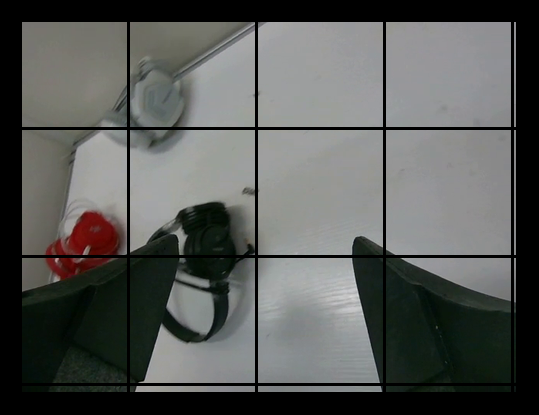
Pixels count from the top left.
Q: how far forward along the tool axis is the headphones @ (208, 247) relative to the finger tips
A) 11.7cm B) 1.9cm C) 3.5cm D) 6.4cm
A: A) 11.7cm
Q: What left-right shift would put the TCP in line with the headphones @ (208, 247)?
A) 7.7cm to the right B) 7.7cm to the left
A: B) 7.7cm to the left
